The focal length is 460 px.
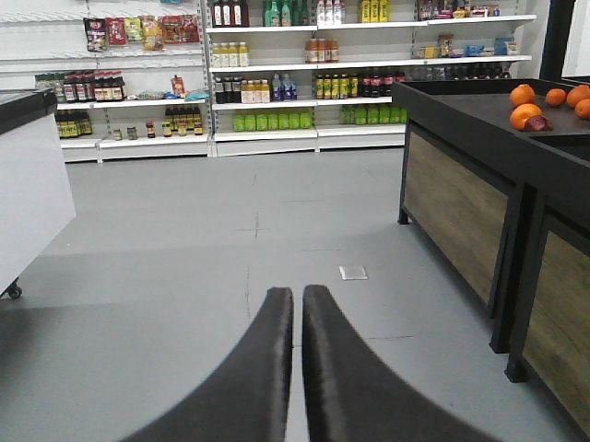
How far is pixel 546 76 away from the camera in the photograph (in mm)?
2255

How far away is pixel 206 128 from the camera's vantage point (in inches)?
164.71

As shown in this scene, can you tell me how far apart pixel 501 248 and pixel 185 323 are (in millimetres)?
1149

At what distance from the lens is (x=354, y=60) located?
13.556 feet

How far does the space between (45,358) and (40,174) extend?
640 mm

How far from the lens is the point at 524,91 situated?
183.7 centimetres

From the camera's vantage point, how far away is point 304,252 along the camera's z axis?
2.251 metres

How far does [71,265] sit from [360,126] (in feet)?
9.115

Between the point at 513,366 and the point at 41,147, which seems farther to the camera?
the point at 41,147

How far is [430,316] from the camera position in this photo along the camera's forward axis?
5.667ft

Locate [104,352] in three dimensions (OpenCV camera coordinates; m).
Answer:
(-0.654, 0.514, 1.608)

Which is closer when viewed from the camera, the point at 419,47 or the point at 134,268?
the point at 134,268

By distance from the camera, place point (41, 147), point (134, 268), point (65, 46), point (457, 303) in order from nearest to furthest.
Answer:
point (41, 147)
point (457, 303)
point (134, 268)
point (65, 46)

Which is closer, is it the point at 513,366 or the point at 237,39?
the point at 513,366

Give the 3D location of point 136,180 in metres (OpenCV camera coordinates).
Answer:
(-1.158, -0.183, 3.419)

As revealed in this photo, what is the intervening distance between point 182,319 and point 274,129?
263.8cm

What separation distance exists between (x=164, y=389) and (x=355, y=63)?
125.28 inches

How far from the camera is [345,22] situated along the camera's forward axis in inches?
156.66

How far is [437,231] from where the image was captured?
6.546 ft

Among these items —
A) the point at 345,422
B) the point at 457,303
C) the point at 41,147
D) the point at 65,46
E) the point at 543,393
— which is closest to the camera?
the point at 345,422

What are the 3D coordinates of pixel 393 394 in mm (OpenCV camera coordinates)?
(16, 29, 71)

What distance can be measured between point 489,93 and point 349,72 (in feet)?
6.569

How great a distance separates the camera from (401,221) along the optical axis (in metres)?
2.526
